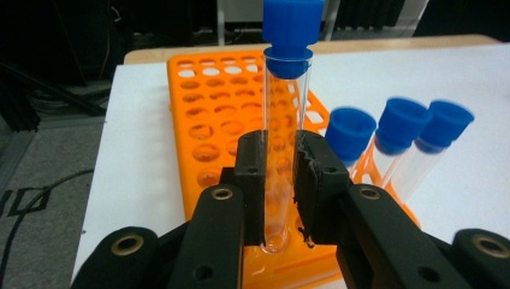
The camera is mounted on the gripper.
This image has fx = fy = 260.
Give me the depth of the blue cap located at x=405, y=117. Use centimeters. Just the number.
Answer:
9
